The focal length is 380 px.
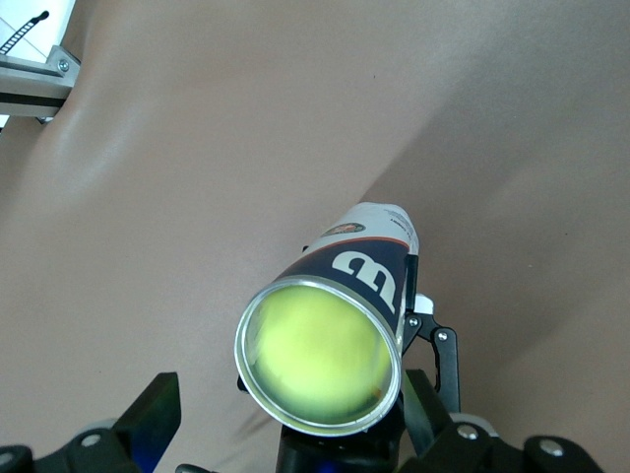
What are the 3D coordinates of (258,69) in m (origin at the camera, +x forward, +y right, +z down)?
(0.340, -0.053, -0.151)

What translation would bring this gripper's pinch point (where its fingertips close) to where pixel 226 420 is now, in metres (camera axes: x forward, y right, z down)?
(0.271, -0.093, 0.149)

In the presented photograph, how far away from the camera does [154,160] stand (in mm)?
380

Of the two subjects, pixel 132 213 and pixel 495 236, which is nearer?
pixel 495 236

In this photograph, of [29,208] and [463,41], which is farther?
[29,208]

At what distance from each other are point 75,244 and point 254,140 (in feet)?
0.807

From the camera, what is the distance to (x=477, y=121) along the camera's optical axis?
0.312 m

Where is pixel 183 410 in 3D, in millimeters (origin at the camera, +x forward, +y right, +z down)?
(440, -156, 200)

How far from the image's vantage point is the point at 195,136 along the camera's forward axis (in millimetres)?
366

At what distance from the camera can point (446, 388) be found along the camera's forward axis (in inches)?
8.84

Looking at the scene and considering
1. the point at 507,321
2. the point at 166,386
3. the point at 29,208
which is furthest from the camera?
the point at 29,208

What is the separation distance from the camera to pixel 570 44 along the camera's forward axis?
0.285 meters

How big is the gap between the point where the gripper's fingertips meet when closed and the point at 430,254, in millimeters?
221

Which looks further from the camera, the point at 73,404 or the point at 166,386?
the point at 73,404

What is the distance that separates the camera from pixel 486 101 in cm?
30.7

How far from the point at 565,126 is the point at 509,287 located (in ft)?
0.462

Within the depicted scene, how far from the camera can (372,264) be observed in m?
0.160

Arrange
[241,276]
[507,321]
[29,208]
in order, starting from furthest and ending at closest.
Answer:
[29,208], [241,276], [507,321]

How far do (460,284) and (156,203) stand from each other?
0.310 m

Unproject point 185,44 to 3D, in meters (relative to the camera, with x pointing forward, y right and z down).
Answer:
(0.346, -0.121, -0.177)

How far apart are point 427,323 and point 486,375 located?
0.522ft

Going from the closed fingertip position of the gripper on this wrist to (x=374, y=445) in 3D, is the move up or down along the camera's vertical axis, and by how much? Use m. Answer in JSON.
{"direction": "down", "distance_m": 0.044}

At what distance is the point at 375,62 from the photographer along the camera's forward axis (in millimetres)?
318

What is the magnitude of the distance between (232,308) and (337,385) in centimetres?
26.9

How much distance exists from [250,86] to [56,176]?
9.44 inches

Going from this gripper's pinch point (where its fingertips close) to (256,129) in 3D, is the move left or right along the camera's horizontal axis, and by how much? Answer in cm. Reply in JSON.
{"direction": "left", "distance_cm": 4.6}

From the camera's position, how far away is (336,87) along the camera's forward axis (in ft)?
1.082
